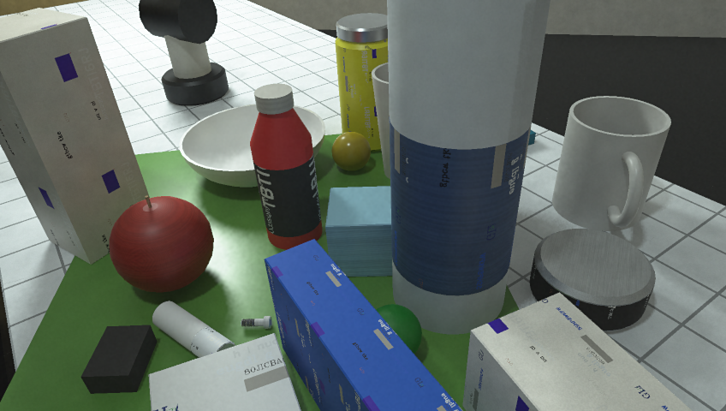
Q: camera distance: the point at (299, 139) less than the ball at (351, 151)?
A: Yes.
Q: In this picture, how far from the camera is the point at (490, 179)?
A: 305 millimeters.
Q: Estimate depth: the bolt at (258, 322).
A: 390 millimeters.
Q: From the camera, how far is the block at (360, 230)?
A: 406 millimeters.
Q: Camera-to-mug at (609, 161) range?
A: 431 millimeters.
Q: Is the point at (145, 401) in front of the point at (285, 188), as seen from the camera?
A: Yes.
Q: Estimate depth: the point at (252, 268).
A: 450 millimeters.
